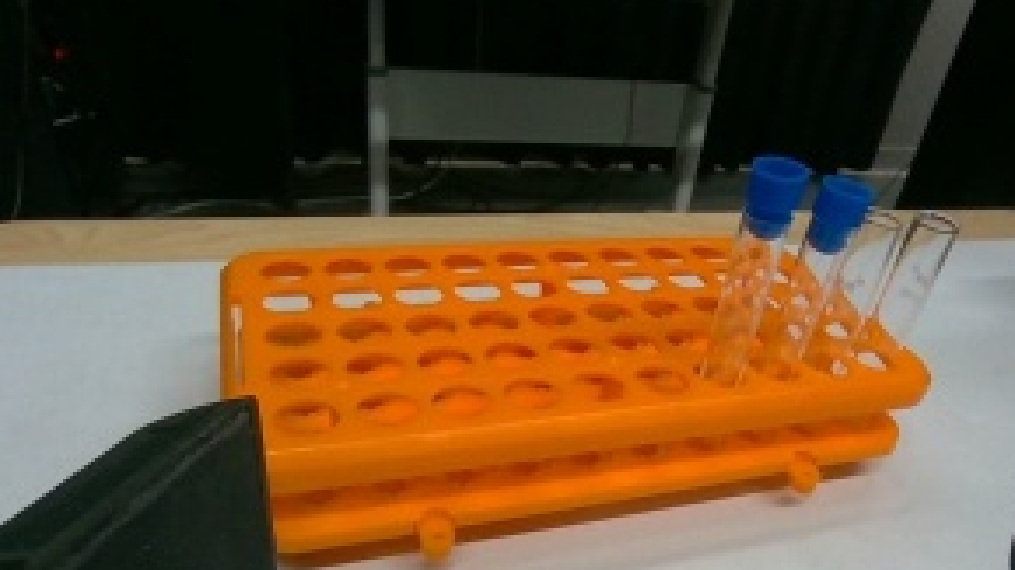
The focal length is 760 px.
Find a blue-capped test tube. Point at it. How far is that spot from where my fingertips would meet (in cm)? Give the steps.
Where the fingertips would meet: at (635, 450), depth ≈ 11.4 cm
Blue-capped test tube: at (778, 176), depth ≈ 22.2 cm
Ahead = object depth - fingertip depth = 22.2 - 11.4 = 10.8 cm
Right of the fingertips ≈ 5.1 cm
Down from the fingertips ≈ -7.3 cm
Straight-line distance = √(ahead² + right² + down²) = √(10.8² + 5.1² + (-7.3)²) = 14.0 cm
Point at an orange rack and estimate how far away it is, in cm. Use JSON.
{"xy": [470, 375], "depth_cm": 24.3}
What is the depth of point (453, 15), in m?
1.813
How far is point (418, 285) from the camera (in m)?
0.288
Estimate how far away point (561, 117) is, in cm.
176.8
